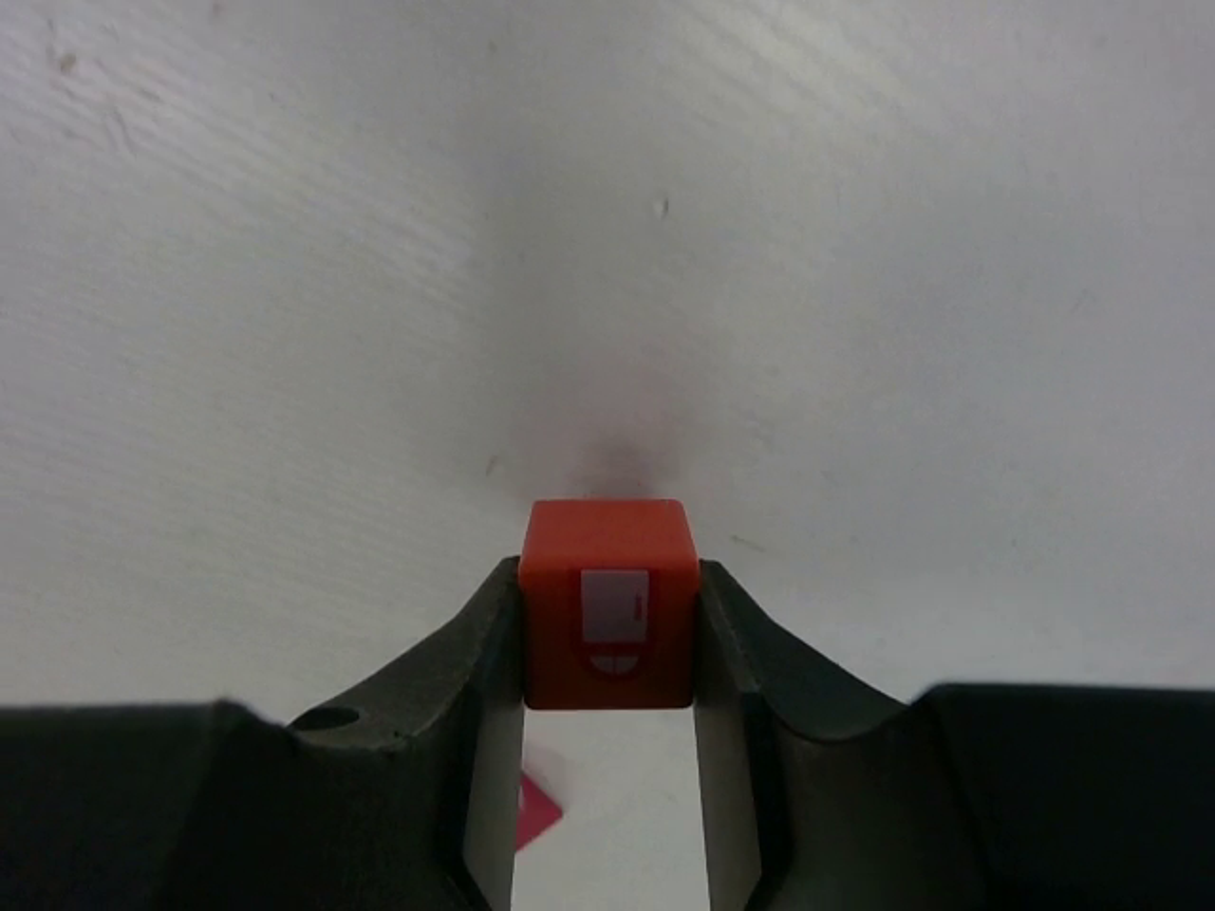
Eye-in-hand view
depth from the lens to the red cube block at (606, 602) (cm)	12
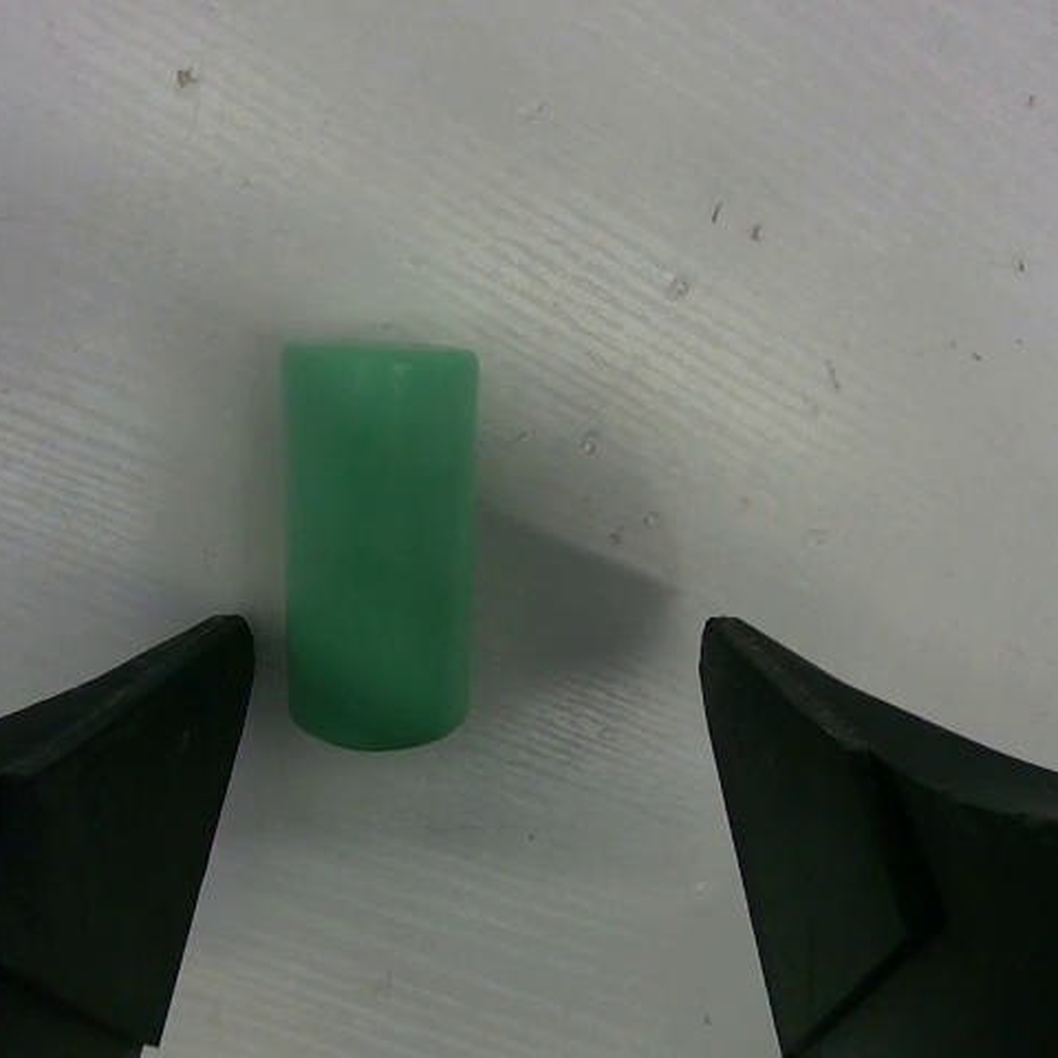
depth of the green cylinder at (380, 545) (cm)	13
